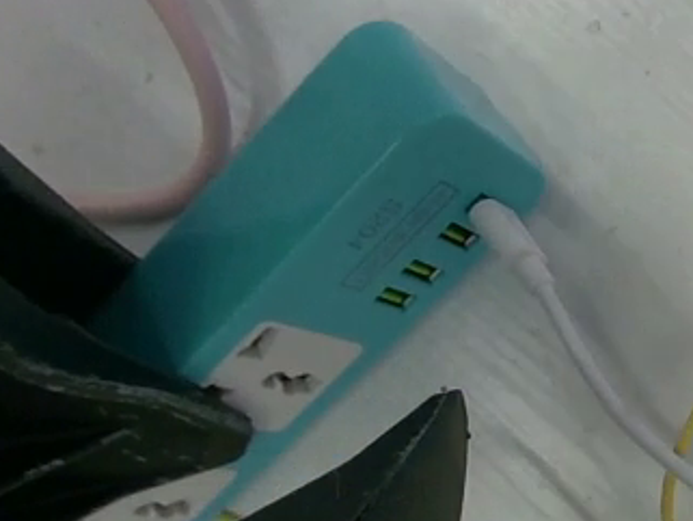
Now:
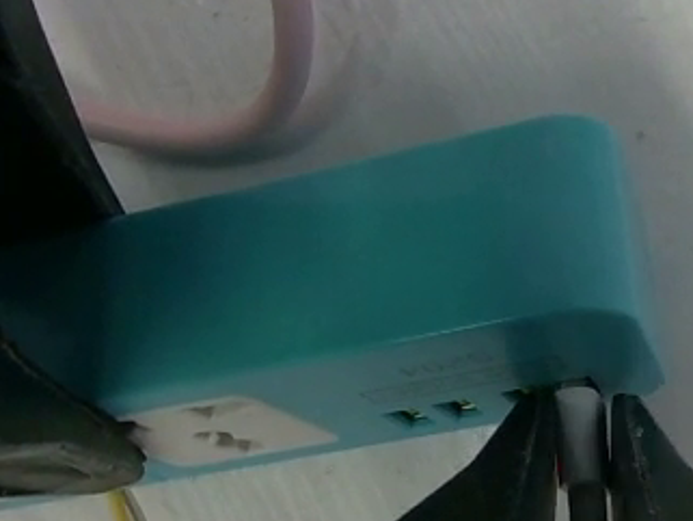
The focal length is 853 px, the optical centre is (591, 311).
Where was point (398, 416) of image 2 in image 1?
moved
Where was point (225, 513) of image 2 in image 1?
hidden
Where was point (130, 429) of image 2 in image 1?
on the gripper
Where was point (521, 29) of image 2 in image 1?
out of view
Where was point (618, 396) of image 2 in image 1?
on the gripper
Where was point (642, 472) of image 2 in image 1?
on the gripper
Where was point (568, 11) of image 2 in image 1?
out of view
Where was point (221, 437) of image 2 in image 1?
moved
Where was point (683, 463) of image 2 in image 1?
on the gripper
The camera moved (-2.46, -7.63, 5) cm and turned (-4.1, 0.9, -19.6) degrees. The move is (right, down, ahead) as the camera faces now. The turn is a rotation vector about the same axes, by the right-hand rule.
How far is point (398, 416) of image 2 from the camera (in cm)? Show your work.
Same point in image 1: it moved, so can't triangulate
Estimated depth ≈ 14.5 cm
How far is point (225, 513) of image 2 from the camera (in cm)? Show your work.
Same point in image 1: hidden, so can't triangulate
Estimated depth ≈ 18.9 cm
